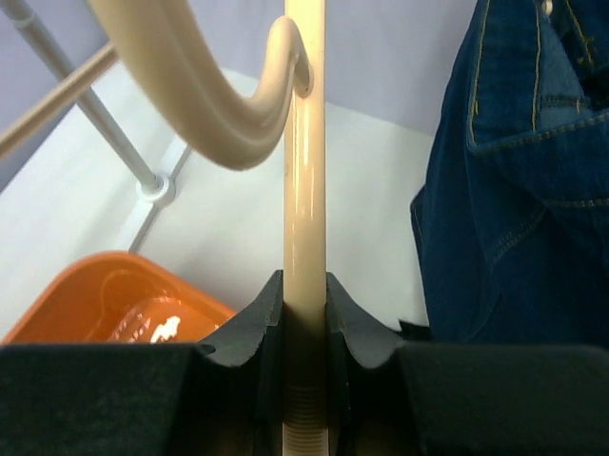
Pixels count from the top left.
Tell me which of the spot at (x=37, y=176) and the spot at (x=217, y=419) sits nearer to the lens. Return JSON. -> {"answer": "spot at (x=217, y=419)"}
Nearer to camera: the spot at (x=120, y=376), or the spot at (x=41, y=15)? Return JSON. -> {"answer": "spot at (x=120, y=376)"}
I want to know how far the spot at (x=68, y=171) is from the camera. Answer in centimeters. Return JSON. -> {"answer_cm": 64.4}
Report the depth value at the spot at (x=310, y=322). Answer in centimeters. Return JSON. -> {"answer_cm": 11.0}
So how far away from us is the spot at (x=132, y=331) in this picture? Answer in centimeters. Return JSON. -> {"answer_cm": 51.5}
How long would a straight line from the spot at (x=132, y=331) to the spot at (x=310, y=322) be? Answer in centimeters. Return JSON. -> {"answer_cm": 48.6}
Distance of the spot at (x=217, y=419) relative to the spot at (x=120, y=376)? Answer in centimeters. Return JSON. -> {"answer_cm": 2.0}
